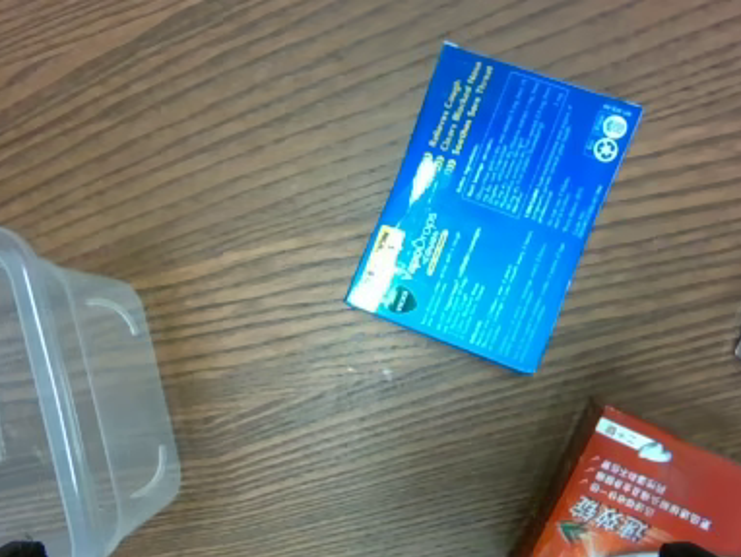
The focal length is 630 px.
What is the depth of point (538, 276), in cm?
24.7
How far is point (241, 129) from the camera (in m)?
0.30
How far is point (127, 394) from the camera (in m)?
0.24
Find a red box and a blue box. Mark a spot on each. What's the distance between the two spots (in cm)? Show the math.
Red box: at (654, 493), depth ≈ 23.9 cm
Blue box: at (516, 146), depth ≈ 24.7 cm
Difference in the image plane ≈ 14.4 cm
Depth difference = 24.7 − 23.9 = 0.8 cm
Total distance = √(difference in the image plane² + depth difference²) = √(14.4² + 0.8²) = 14.4 cm
